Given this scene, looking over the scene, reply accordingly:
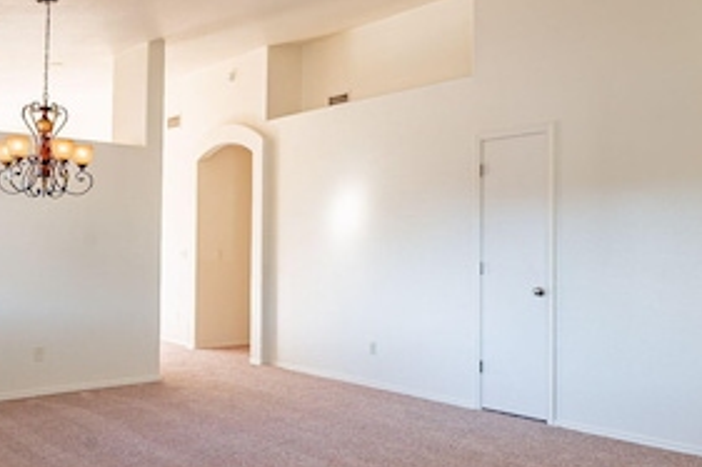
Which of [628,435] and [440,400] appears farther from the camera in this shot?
[440,400]

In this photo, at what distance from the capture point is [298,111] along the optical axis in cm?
859

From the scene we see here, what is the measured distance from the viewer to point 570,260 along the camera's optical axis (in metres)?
5.23

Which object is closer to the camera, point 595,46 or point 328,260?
point 595,46

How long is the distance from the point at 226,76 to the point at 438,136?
12.4ft

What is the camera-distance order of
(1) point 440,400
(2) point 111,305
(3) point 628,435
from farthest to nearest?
(2) point 111,305, (1) point 440,400, (3) point 628,435

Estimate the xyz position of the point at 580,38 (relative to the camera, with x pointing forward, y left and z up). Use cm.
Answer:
(520, -168, 140)

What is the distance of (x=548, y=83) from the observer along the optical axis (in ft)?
17.8

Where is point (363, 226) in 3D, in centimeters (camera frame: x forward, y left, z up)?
(715, -16, 7)

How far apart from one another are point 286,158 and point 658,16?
444 cm

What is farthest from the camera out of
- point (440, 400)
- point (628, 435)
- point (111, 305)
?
point (111, 305)

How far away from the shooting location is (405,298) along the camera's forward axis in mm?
6699

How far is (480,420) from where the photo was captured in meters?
5.57

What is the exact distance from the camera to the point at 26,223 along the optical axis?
7.04 metres

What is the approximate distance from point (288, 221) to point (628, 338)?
14.0 ft

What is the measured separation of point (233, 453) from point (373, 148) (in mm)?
3243

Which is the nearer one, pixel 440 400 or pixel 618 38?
pixel 618 38

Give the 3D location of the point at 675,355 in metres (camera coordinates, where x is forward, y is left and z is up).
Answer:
(4.57, -2.12, -0.80)

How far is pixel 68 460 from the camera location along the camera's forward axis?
4824 mm

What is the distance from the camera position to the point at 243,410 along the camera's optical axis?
20.1 ft

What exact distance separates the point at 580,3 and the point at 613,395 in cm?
280

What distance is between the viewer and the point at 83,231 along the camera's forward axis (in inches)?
289

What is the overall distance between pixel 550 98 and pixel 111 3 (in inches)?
137
